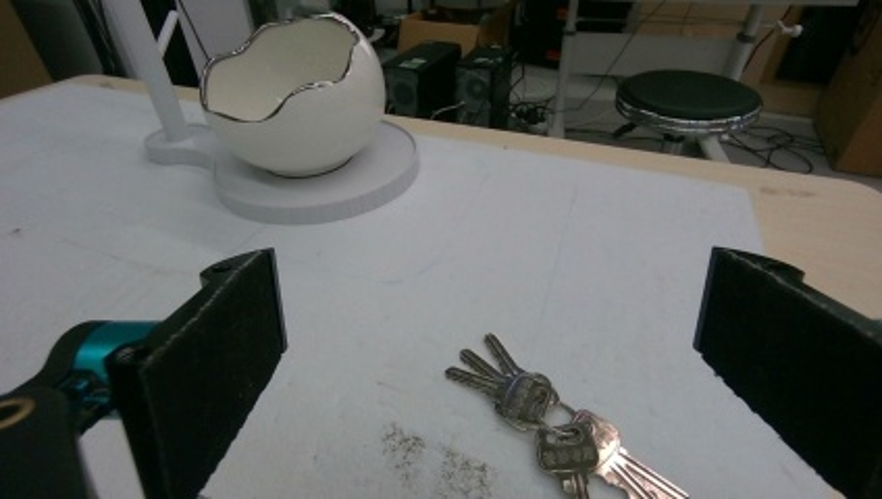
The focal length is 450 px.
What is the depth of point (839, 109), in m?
1.696
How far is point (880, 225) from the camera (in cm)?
32.9
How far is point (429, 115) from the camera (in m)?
1.742
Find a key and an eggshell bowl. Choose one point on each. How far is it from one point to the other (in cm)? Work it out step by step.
Key: pixel (568, 454), depth ≈ 18.5 cm
Eggshell bowl: pixel (317, 127), depth ≈ 30.2 cm
Gap across the image ≈ 21.3 cm
Depth gap = 30.2 − 18.5 = 11.7 cm
Total distance = √(gap across the image² + depth gap²) = √(21.3² + 11.7²) = 24.3 cm
